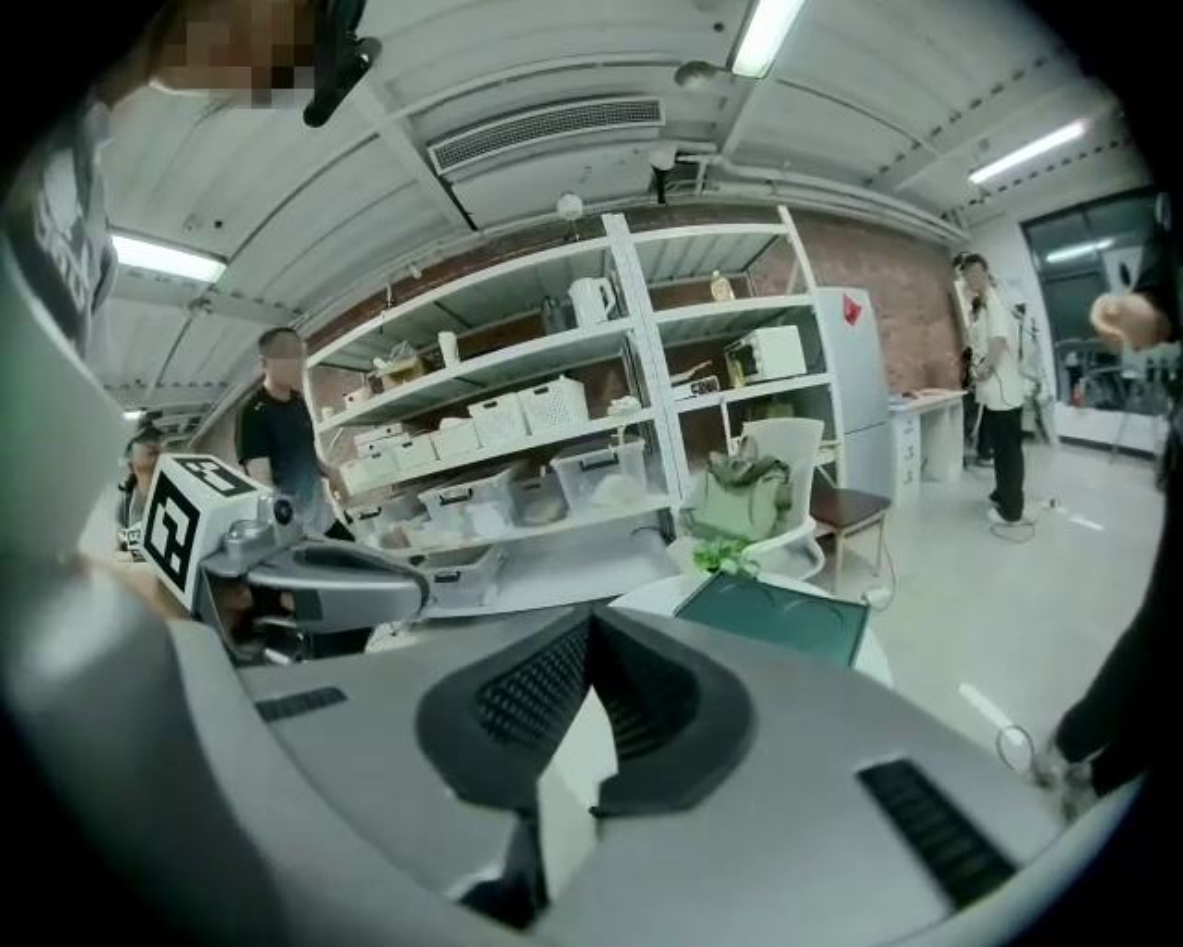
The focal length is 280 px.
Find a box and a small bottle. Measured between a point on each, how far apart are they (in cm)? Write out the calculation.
Box: at (601, 474), depth ≈ 123.8 cm
Small bottle: at (721, 291), depth ≈ 119.4 cm
Gap in the image plane ≈ 111.0 cm
Depth gap = 123.8 - 119.4 = 4.4 cm
Straight-line distance = √(gap in the image plane² + depth gap²) = √(111.0² + 4.4²) = 111.1 cm
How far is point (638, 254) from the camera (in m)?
1.251
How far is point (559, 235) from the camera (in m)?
1.672
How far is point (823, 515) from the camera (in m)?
1.049
